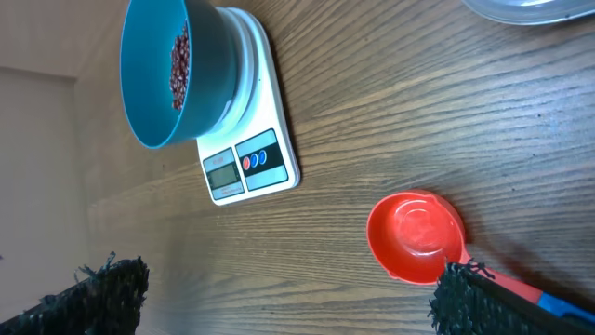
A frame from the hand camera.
Of the two candidates, the bright blue bowl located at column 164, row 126 and the white scale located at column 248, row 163, the one nearest the TCP is the white scale.
